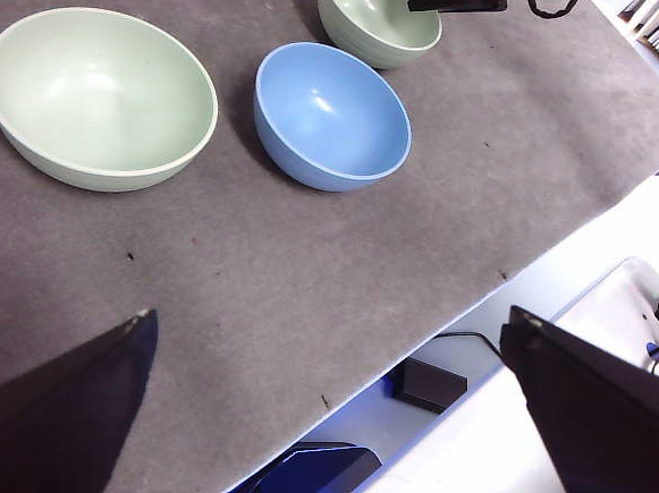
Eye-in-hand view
Distance from the claw tips to the blue bowl seen at column 332, row 125 is estimated at 36.5 cm.
